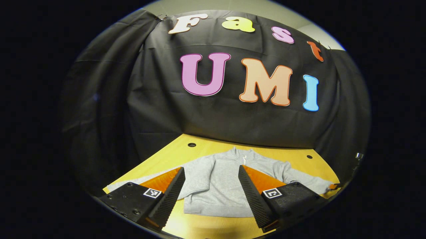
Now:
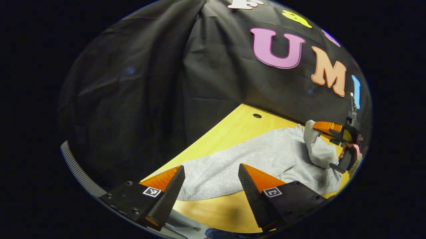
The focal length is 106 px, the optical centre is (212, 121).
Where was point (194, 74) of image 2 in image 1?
[137, 112]
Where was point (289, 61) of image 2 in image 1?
[213, 86]
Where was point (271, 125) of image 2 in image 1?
[201, 152]
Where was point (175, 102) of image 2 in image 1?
[125, 137]
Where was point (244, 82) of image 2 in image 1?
[177, 114]
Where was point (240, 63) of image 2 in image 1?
[171, 97]
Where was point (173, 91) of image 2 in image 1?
[122, 128]
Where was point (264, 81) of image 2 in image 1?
[194, 111]
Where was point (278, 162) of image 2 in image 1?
[190, 189]
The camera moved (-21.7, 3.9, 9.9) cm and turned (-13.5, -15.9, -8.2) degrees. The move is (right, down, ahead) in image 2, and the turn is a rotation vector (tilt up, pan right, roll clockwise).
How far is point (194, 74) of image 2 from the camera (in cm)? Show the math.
In image 1: (137, 112)
Lens distortion: too large to triangulate
Depth by eye ≈ 60.8 cm
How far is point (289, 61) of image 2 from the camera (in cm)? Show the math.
In image 1: (213, 86)
Lens distortion: too large to triangulate
Depth by eye ≈ 37.7 cm
